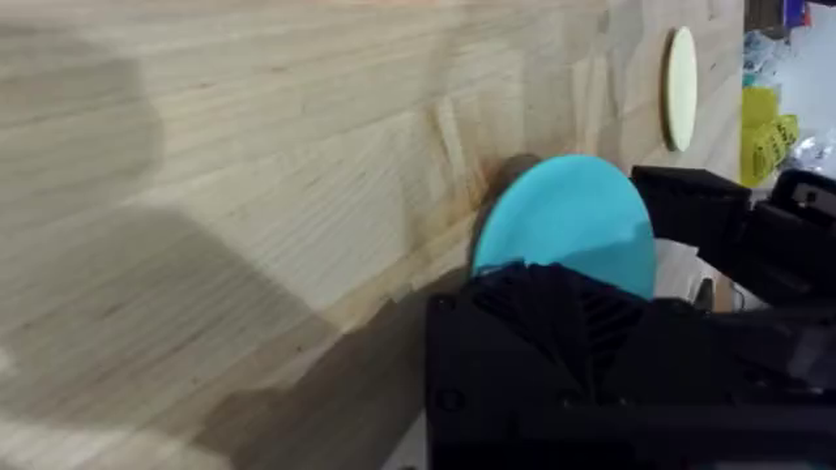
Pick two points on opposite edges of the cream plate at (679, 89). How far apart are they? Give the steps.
Actual size ≈ 11.1 cm
Edge pixels: (681, 28), (681, 150)
Size in the image = 150 - 28 = 122 px
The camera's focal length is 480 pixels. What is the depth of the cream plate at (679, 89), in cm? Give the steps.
Depth = focal length × actual size / size in the image = 480 × 11.1 / 122 = 43.7 cm
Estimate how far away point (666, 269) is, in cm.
48.0
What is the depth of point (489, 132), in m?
0.20
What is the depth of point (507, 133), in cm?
21.3
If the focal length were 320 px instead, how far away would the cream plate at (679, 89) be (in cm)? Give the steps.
Depth = focal length × actual size / size in the image = 320 × 11.1 / 122 = 29.1 cm
